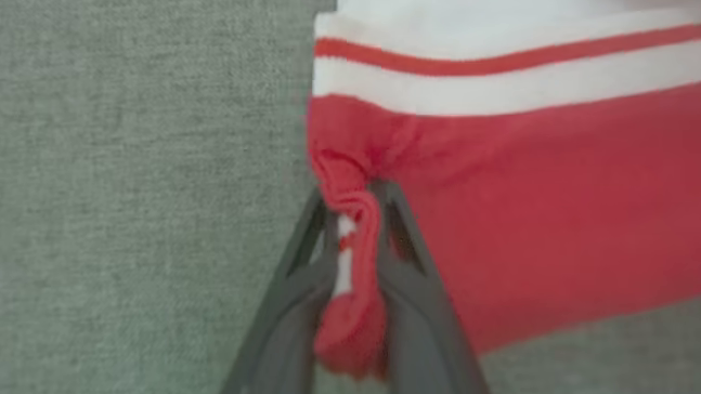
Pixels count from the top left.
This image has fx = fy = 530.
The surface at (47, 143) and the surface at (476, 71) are 102 mm apart.
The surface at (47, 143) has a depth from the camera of 125 mm.
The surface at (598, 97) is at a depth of 117 mm.
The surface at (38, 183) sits 123 mm from the camera.
